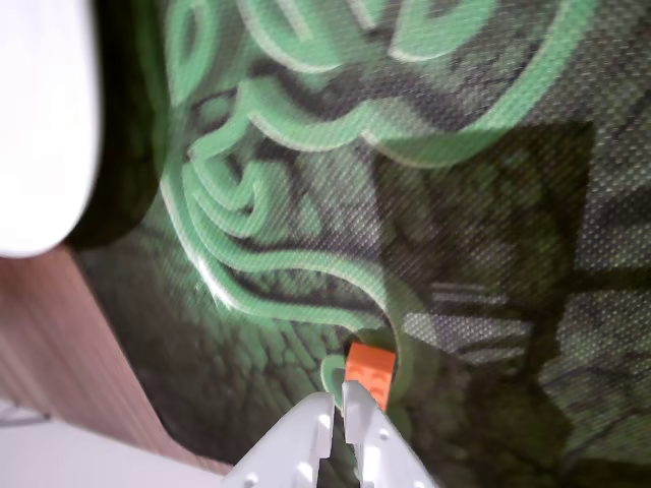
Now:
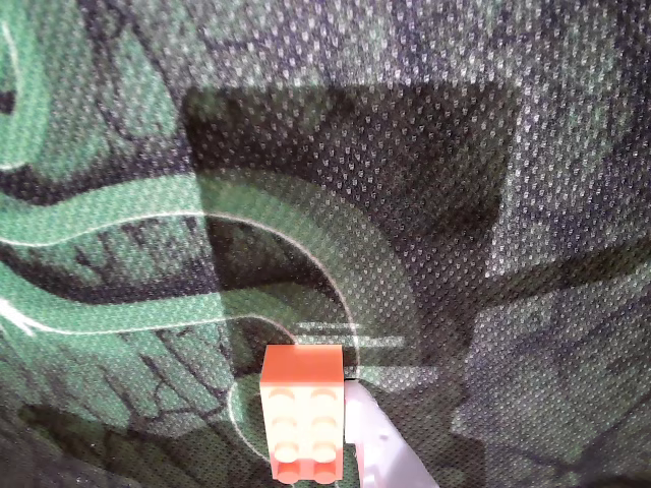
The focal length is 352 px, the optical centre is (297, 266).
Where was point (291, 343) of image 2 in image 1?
[362, 343]
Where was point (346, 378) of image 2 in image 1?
[393, 371]
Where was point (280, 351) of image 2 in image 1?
[354, 346]
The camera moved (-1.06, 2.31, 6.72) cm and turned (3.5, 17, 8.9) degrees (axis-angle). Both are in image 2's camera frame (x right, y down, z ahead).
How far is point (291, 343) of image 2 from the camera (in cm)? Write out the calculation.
In image 1: (362, 343)
Lens distortion: small
Corrected for the turn = (362, 343) rotated by (-3.5, -17, -8.9) degrees = (270, 362)
Parallax in x = 270 − 291 = -21 px
Pixels from centre = 270 − 297 = -27 px
Depth = (focal length × move right − pixels from centre × move ahead) / parallax = (352 × (-1.06) − (-27) × 6.72) / (-21) = (-373.12 − (-181.44)) / (-21) = -191.68 / (-21) = 9.1 cm
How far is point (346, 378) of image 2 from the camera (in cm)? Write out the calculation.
In image 1: (393, 371)
Lens distortion: small
Corrected for the turn = (393, 371) rotated by (-3.5, -17, -8.9) degrees = (304, 382)
Parallax in x = 304 − 346 = -42 px
Pixels from centre = 304 − 297 = 7 px
Depth = (focal length × move right − pixels from centre × move ahead) / parallax = (352 × (-1.06) − 7 × 6.72) / (-42) = (-373.12 − 47.04) / (-42) = -420.16 / (-42) = 10.0 cm
